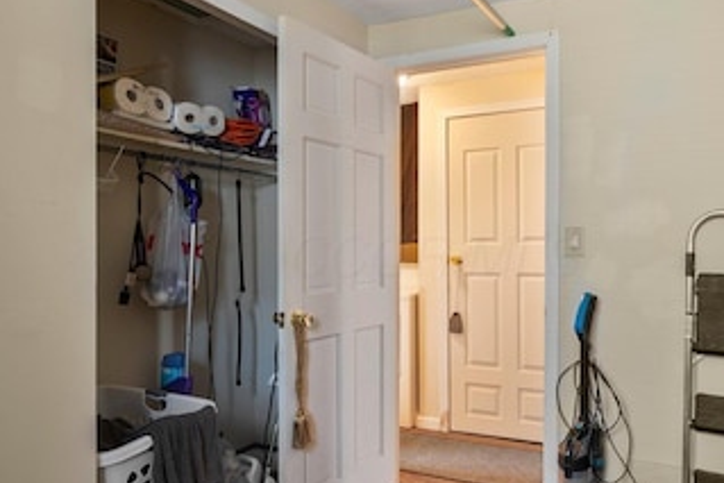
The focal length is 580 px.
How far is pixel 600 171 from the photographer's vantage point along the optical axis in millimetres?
2338

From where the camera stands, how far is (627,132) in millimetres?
2276

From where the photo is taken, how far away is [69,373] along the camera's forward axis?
5.49ft

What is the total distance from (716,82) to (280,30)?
1676 mm

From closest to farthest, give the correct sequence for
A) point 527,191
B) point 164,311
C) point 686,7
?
point 686,7 < point 164,311 < point 527,191

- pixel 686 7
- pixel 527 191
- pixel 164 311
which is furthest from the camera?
pixel 527 191

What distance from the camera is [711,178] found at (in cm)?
210

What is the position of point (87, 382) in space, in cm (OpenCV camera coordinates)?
(-75, 40, 172)

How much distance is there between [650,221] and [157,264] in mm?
2022

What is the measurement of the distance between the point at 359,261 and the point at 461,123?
1639mm

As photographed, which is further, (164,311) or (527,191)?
(527,191)

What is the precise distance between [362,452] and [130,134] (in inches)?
63.4

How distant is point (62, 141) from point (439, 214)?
2.58m

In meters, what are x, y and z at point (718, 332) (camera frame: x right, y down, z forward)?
(1.37, 0.35, 2.02)

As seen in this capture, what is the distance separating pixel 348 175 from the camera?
98.0 inches

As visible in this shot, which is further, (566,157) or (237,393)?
(237,393)

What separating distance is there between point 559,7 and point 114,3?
74.4 inches

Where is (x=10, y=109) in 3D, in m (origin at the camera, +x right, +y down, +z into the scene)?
(-0.84, -0.32, 1.55)

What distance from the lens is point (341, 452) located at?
2.48 meters

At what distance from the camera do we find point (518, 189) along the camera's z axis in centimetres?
358

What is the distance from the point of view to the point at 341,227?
8.10ft

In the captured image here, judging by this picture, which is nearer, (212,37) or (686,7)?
(686,7)

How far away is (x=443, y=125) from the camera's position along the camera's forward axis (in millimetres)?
3836
